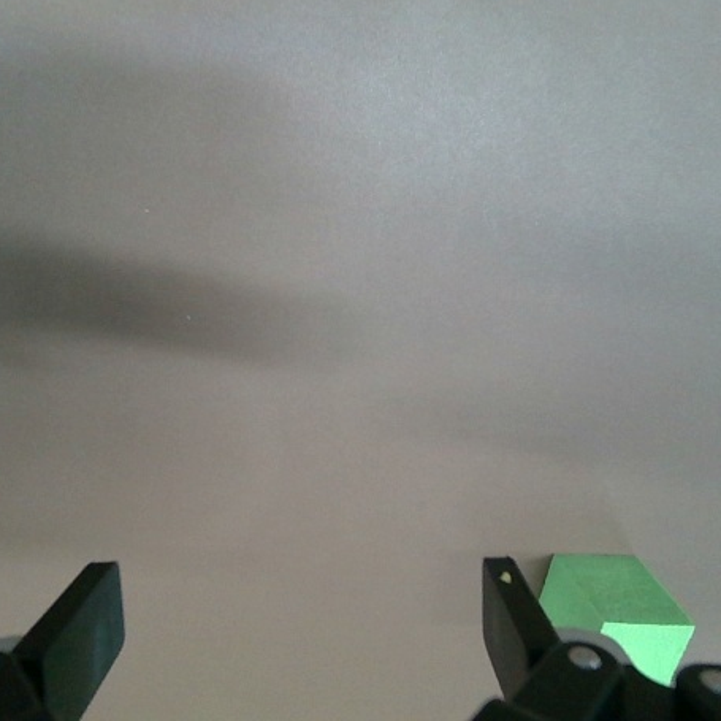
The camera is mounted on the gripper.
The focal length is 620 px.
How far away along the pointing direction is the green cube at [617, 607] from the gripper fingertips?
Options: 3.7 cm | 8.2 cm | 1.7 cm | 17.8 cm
17.8 cm
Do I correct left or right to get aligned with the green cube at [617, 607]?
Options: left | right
right
